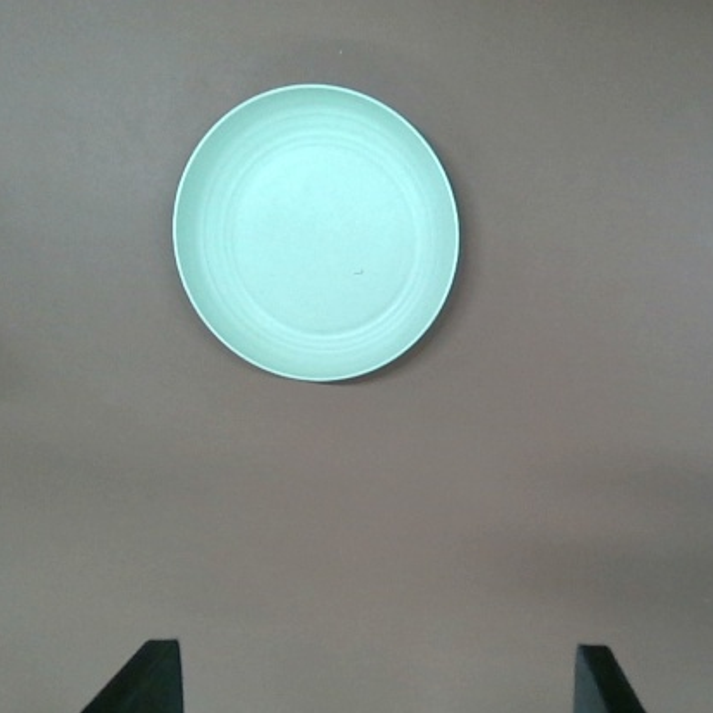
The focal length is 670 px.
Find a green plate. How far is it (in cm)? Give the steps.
Pixel: (316, 232)
Endpoints: (316, 85), (316, 382)
Apparent size = 382 - 85 = 297 px
Actual size ≈ 23.1 cm
Depth = focal length * actual size / apparent size = 670 * 23.1 / 297 = 52.1 cm
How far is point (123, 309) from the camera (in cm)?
57.2
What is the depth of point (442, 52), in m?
0.519
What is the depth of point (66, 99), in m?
0.538
